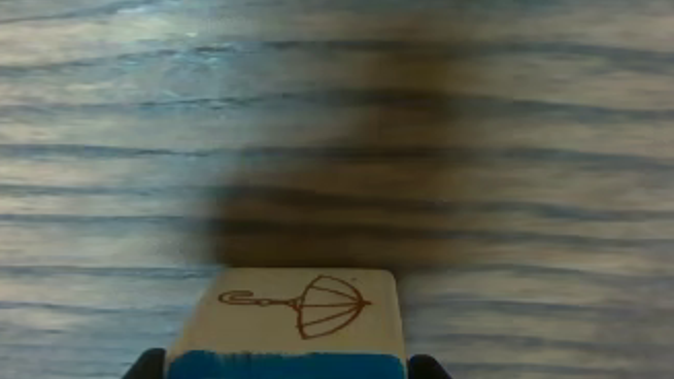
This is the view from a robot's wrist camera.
What's the camera depth reading for the point at (x=396, y=283)?
A) 5.5 cm
B) 12.0 cm

B

The point at (x=489, y=174) is how far from the camera?
A) 5.7 cm
B) 11.5 cm

B

Estimate the distance from the camera to the point at (x=155, y=79).
A) 28.1 cm
B) 11.0 cm
C) 44.9 cm
D) 17.5 cm

B

Depth to the point at (x=452, y=174), please.
A) 118.7 cm
B) 11.5 cm
C) 54.5 cm
D) 25.0 cm

B

I'm wondering how far the point at (x=396, y=283) is from the point at (x=34, y=97).
A) 7.0 cm
B) 13.1 cm
C) 46.1 cm
D) 24.6 cm

A

How far is it from the point at (x=279, y=48) over to the point at (x=452, y=174)?
A) 3.6 cm
B) 1.8 cm
C) 0.9 cm

A

Distance between the point at (x=489, y=174) and the point at (x=155, y=79) please
A) 5.8 cm
B) 2.8 cm

A

From this vantage point, how far off is the point at (x=34, y=97)?
A) 2.3 cm
B) 11.0 cm
C) 1.1 cm
D) 5.1 cm

B

